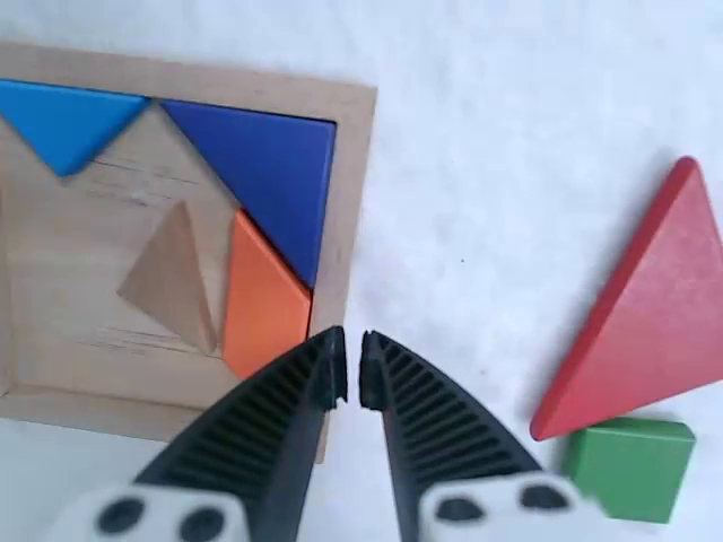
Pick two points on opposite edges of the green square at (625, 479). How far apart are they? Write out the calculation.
Physical span ~ 3.5 cm
Opposite edges: (620, 519), (633, 417)
Span in pixels = sqrt((633 - 620)**2 + (519 - 417)**2) = 103 px
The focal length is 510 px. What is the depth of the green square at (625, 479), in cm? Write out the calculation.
Distance from the camera = focal length * physical span / span in pixels = 510 * 3.5 / 103 = 17.3 cm
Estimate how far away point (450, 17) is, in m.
0.132
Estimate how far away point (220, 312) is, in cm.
16.0
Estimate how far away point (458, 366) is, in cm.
16.6
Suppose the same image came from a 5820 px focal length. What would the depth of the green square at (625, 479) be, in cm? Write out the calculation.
Distance from the camera = focal length * physical span / span in pixels = 5820 * 3.5 / 103 = 197.8 cm
